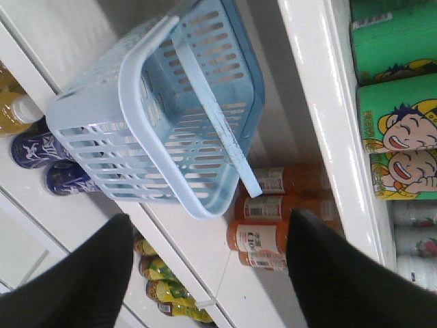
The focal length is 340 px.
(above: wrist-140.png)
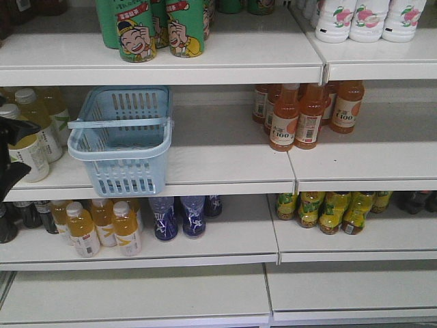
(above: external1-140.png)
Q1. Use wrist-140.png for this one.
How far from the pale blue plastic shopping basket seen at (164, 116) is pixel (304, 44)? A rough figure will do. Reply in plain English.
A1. Roughly 338 mm in a straight line.

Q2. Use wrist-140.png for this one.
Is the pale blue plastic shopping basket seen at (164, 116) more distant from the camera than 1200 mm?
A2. No

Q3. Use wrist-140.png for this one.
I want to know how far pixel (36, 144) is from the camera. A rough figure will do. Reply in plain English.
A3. It's 579 mm away.

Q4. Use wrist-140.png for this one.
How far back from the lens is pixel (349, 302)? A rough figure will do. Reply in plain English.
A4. Its depth is about 76 mm.

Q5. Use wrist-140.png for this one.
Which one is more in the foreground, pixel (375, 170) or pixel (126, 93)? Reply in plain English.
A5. Pixel (126, 93), by the look of it.

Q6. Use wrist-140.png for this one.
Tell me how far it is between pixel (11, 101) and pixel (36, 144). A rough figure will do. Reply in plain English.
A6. I'd say 118 mm.

